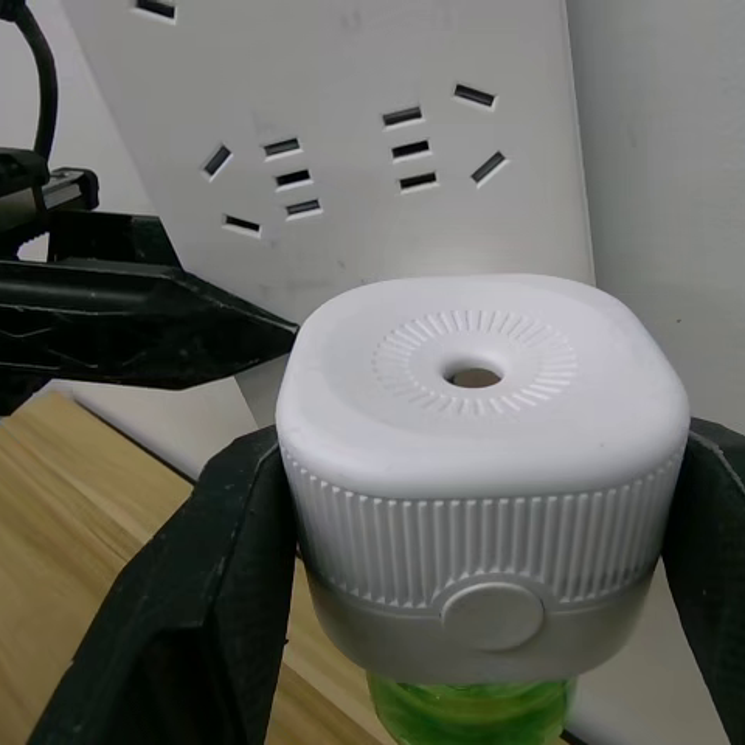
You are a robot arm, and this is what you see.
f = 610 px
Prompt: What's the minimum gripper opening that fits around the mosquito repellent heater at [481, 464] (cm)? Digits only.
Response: 4.9

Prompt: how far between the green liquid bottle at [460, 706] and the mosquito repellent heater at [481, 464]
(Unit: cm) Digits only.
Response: 5.0

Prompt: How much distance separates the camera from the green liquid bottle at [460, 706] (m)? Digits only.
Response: 0.095

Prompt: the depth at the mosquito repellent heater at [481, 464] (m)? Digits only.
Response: 0.068

